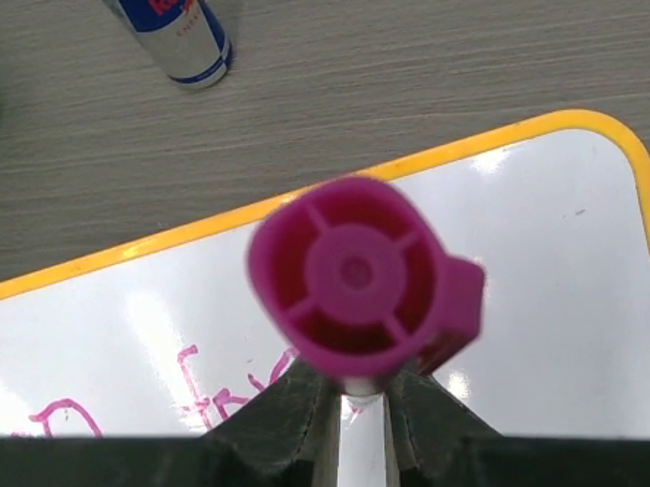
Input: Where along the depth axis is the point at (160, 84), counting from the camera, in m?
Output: 0.439 metres
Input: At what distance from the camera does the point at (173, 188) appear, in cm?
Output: 40.7 centimetres
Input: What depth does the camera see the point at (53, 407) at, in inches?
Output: 8.0 inches
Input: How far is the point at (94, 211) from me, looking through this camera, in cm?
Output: 41.8 centimetres
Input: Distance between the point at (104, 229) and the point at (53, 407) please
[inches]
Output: 8.9 inches
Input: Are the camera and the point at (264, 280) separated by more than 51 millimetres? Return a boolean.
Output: True
